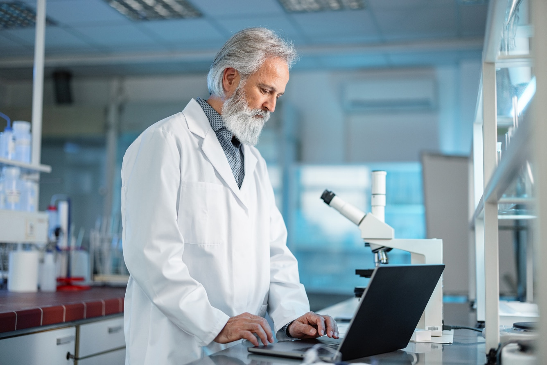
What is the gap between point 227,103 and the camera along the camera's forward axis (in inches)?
61.1

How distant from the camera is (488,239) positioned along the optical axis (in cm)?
105

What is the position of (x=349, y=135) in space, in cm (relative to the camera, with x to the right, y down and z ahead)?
(71, -44, 500)

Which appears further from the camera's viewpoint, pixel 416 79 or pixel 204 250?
pixel 416 79

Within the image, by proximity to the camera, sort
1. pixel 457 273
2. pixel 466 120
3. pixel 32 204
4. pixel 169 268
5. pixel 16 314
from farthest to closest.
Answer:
pixel 466 120 → pixel 457 273 → pixel 32 204 → pixel 16 314 → pixel 169 268

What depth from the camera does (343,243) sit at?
4.58 metres

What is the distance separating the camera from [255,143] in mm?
1673

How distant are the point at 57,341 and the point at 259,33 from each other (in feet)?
3.92

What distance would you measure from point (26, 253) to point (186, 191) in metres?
1.18

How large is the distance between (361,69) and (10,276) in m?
3.65

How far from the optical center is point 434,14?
3787 millimetres

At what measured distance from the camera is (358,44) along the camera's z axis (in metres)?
4.40

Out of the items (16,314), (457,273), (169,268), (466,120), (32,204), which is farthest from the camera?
(466,120)

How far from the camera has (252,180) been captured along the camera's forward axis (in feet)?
5.32

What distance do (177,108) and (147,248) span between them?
11.8 feet

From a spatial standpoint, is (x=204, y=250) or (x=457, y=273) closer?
(x=204, y=250)

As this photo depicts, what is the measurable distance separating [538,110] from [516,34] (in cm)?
59

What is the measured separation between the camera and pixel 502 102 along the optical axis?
48.9 inches

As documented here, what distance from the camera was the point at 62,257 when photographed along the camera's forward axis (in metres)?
2.51

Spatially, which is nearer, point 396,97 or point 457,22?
point 457,22

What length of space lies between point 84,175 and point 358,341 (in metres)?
4.46

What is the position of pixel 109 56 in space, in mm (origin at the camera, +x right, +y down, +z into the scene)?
(-1502, -1152, 4848)

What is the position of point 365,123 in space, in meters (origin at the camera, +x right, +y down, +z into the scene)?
(0.87, -0.56, 4.97)
